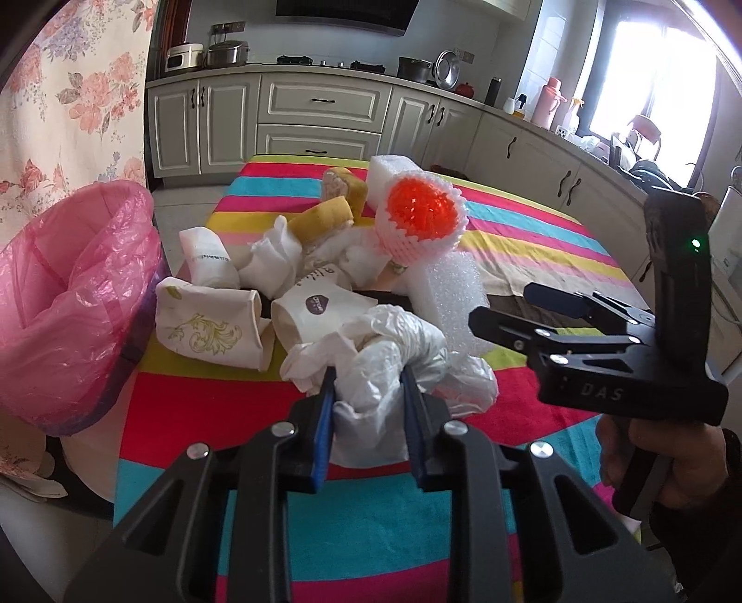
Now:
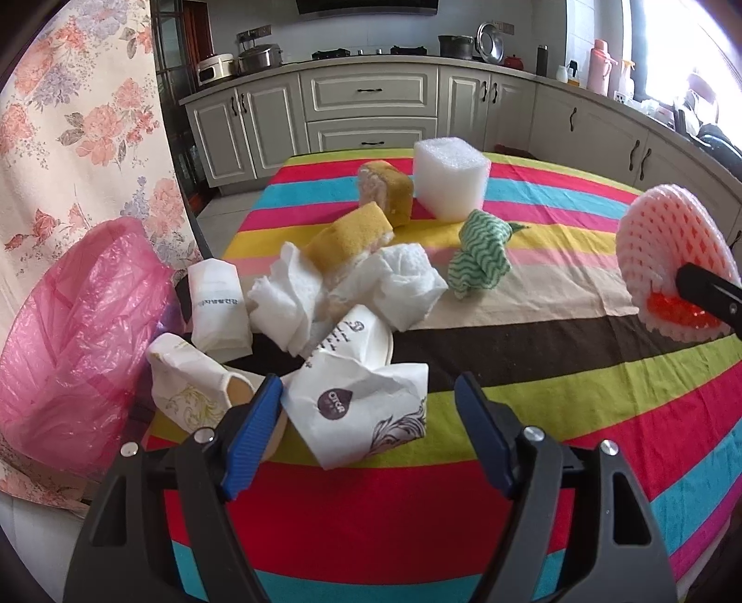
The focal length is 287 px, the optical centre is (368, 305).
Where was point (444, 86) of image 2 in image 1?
[393, 105]
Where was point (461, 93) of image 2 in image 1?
[409, 114]
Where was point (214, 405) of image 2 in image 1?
[224, 327]
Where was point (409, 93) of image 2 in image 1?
[360, 108]
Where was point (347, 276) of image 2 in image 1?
[321, 245]
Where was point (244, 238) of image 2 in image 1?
[221, 217]
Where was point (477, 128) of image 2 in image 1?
[418, 147]
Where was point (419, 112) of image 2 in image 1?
[365, 127]
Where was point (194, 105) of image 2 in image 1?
[156, 90]
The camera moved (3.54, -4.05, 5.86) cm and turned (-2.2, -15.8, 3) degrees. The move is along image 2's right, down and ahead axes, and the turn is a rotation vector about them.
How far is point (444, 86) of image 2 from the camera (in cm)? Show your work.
Match in image 1: (393, 105)
Lens distortion: too large to triangulate
Depth by eye ~ 118.3 cm
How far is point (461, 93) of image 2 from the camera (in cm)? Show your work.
Match in image 1: (409, 114)
Lens distortion: too large to triangulate
Depth by eye ~ 120.0 cm
